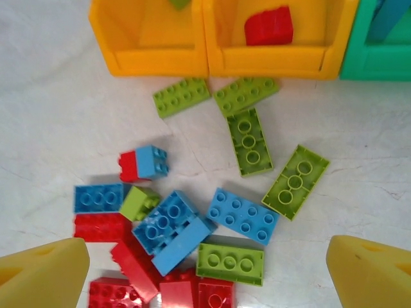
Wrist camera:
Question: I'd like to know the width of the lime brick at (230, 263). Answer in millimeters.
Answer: 31

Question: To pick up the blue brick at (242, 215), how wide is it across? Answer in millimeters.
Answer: 32

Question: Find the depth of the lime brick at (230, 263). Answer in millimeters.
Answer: 242

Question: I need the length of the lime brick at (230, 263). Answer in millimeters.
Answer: 63

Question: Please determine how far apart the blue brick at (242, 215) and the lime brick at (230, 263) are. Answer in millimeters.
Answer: 50

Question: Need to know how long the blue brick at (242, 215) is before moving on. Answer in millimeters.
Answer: 63

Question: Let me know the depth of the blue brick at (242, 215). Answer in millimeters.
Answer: 237

